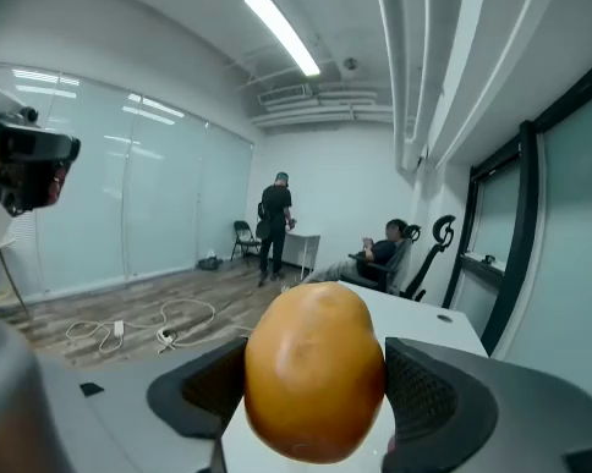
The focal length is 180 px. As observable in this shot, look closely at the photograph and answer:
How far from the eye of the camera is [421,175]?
2065mm

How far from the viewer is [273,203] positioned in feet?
8.864

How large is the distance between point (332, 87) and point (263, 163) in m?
1.914

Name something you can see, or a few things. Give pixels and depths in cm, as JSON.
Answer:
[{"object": "food", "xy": [314, 370], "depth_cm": 5.4}]

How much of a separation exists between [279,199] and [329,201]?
3.093ft

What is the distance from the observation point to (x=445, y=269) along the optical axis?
1.494 meters

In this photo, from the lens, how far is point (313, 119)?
2.890 meters

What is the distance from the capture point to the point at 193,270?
2.849m

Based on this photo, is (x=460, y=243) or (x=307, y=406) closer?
(x=307, y=406)

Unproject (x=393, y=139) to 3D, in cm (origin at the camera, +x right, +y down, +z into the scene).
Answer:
(154.8, -161.9, 260.2)

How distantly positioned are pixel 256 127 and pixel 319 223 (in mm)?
2392

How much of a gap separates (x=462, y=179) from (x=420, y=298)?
1.329 metres

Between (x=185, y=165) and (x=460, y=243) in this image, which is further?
(x=185, y=165)

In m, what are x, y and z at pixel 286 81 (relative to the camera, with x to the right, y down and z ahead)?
(-0.227, -2.715, 2.742)

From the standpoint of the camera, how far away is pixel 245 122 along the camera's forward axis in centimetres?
331.0

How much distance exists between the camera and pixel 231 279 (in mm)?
2741

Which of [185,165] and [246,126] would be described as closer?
[185,165]

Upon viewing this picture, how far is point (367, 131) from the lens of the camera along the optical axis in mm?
2785
